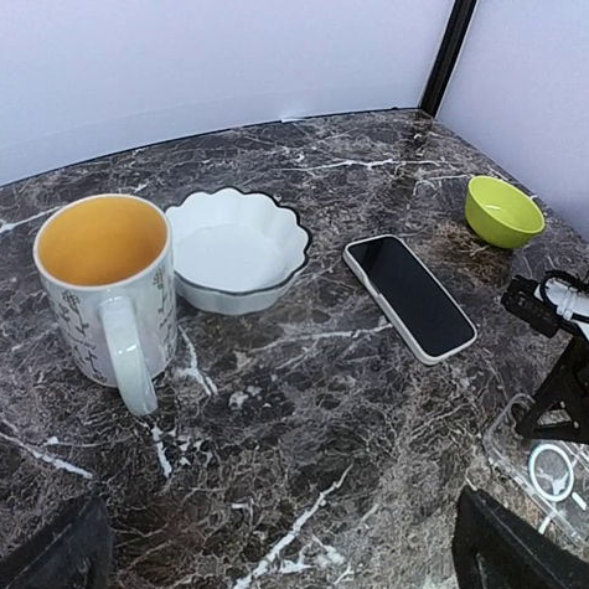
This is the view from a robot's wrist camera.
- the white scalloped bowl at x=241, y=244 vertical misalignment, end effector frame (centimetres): down: 3.1
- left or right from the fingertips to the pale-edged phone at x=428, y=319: right
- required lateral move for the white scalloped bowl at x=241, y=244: left
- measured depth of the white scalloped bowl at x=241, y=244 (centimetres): 41.0
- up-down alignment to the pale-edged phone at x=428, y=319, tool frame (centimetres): down: 8.3
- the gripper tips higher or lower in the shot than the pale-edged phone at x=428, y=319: lower
